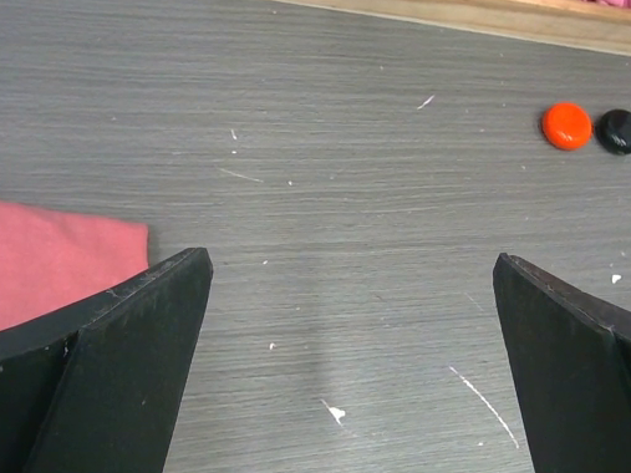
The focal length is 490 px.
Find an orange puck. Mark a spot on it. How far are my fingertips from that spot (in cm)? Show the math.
Where the fingertips would meet: at (350, 260), depth ≈ 14.9 cm
Orange puck: at (565, 122), depth ≈ 47.5 cm
Ahead = object depth − fingertip depth = 47.5 − 14.9 = 32.6 cm
Right of the fingertips ≈ 20.6 cm
Down from the fingertips ≈ -9.7 cm
Distance = √(ahead² + right² + down²) = √(32.6² + 20.6² + (-9.7)²) = 39.8 cm
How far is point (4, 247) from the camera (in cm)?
32.9
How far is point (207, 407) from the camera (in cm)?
34.6
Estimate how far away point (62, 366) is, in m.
0.075
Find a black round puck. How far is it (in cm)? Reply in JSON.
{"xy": [621, 131], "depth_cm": 48.5}
